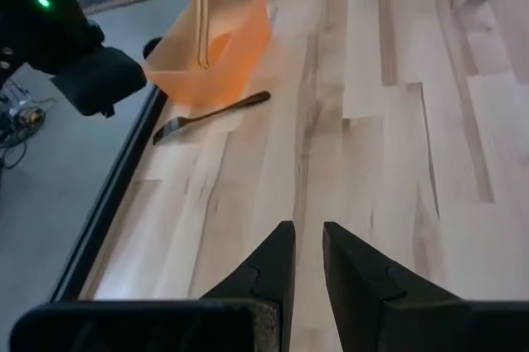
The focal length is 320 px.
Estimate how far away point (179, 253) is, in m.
0.329
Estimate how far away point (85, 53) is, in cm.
27.7
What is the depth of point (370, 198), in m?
0.297
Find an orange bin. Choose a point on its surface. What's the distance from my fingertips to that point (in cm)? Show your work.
Where the fingertips would meet: pixel (309, 234), depth ≈ 11.0 cm
Orange bin: pixel (202, 54), depth ≈ 48.3 cm
Forward = object depth - fingertip depth = 48.3 - 11.0 = 37.3 cm
Right of the fingertips ≈ -12.9 cm
Down from the fingertips ≈ -21.0 cm
Straight-line distance = √(forward² + right² + down²) = √(37.3² + (-12.9)² + (-21.0)²) = 44.7 cm
